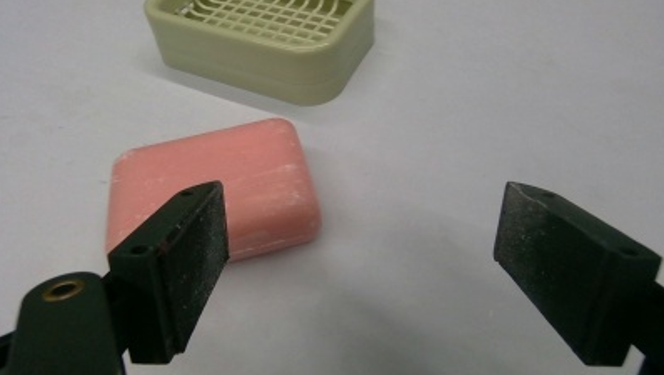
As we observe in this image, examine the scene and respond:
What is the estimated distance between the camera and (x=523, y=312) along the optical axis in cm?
13.4

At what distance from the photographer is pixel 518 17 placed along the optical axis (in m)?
0.244

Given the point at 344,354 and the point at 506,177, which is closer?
the point at 344,354

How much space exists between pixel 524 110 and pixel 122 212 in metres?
0.196

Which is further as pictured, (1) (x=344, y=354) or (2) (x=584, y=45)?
(2) (x=584, y=45)

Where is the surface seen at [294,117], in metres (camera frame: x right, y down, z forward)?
(-0.020, -0.038, 0.195)

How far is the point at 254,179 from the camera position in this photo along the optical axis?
13.5cm

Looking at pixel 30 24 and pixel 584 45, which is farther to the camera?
pixel 30 24

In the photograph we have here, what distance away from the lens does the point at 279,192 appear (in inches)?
5.16

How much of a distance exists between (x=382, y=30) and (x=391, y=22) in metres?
0.012

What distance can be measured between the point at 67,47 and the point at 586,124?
1.047 feet

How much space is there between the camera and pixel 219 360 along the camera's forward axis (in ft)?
0.418

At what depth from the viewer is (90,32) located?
25.0cm

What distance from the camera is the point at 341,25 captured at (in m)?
0.187

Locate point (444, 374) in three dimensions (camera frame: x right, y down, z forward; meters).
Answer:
(0.039, 0.064, 0.123)

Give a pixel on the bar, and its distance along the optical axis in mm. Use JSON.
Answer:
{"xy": [259, 180], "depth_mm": 134}

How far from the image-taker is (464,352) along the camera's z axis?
0.416 feet

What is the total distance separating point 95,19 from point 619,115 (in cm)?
33.9
